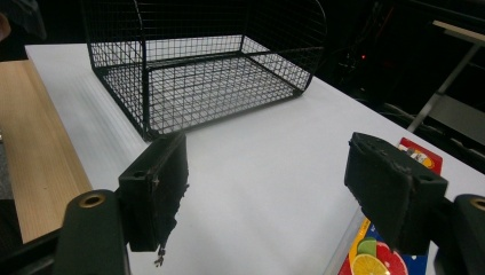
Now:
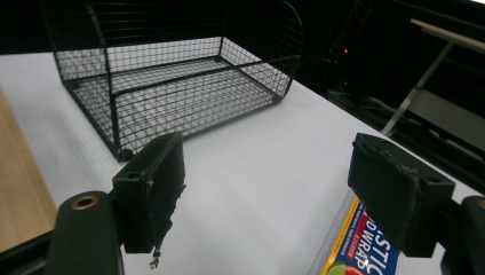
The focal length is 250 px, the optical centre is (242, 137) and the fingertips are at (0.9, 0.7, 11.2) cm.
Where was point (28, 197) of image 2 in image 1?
[61, 169]
